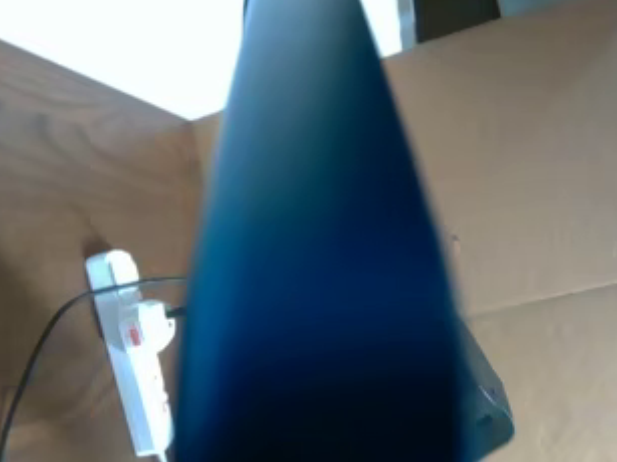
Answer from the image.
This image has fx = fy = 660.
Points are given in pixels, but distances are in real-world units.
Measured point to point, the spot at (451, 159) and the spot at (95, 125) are 0.51 m apart.
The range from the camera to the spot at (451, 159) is 0.97 m.
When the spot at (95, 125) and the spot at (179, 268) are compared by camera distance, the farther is the spot at (179, 268).
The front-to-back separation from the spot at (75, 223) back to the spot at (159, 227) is 0.20 m.
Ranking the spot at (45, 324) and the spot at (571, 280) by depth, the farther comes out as the spot at (571, 280).
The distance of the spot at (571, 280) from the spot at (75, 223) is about 0.69 m.
